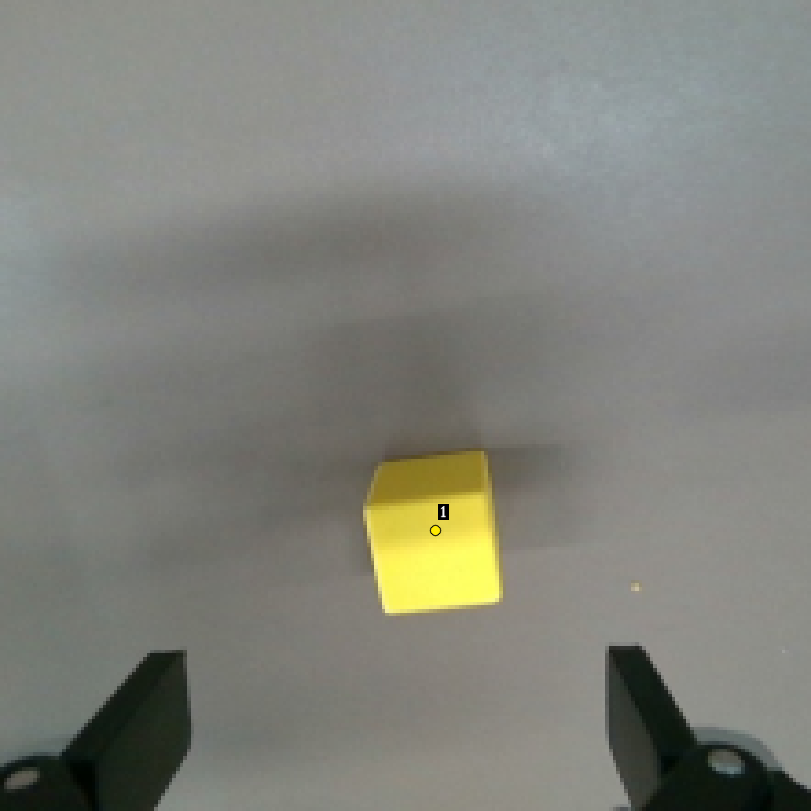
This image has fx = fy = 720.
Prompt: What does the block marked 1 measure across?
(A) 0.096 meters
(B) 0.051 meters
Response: (B) 0.051 meters

